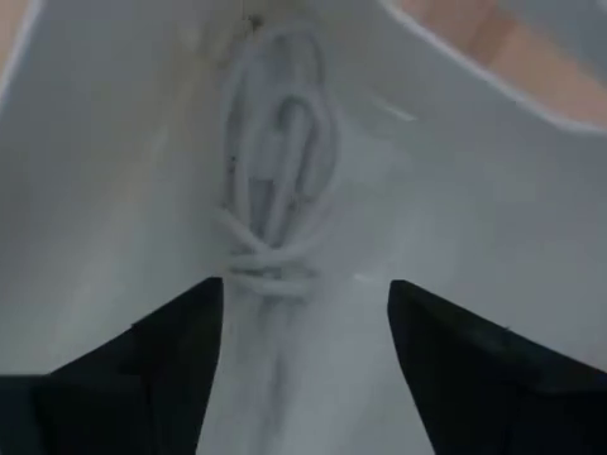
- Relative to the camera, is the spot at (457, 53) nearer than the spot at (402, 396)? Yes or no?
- Yes
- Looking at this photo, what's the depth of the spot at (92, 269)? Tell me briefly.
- Maybe 13.9cm.
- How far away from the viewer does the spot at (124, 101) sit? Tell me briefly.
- Approximately 12.3cm.
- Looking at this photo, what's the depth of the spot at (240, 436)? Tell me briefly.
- Somewhere near 15.0cm.
